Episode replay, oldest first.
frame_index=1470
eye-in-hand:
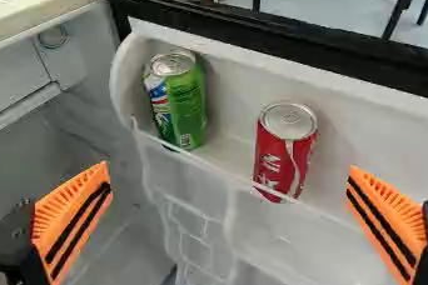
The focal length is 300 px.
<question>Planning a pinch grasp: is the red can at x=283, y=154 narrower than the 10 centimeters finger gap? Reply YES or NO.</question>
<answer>YES.</answer>
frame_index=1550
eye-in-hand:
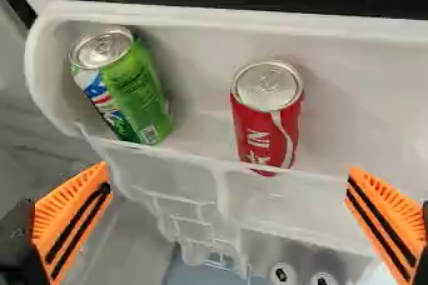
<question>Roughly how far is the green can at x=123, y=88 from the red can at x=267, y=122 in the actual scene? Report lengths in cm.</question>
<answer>12.1 centimeters.</answer>
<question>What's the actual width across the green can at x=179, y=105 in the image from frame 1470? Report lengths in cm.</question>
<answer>6.0 centimeters.</answer>
